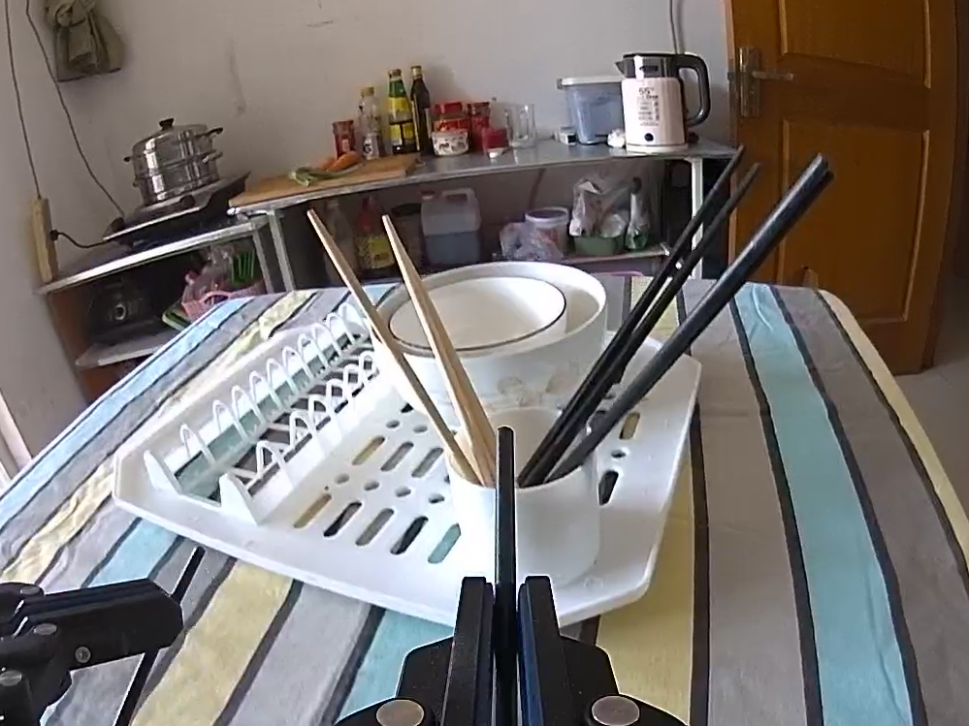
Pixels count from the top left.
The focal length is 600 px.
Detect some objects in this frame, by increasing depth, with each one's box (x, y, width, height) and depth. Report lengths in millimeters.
- white utensil cup: [450, 407, 150, 177], 253 mm
- wooden chopstick: [383, 214, 114, 273], 282 mm
- white bowl: [377, 262, 230, 164], 336 mm
- white dish rack: [113, 308, 587, 316], 366 mm
- white bowl: [388, 276, 178, 79], 424 mm
- electric kettle: [617, 53, 93, 99], 1161 mm
- stainless steel pot: [126, 118, 96, 88], 1270 mm
- wooden cutting board: [230, 155, 189, 53], 1283 mm
- glass sauce bottle: [387, 68, 30, 87], 1504 mm

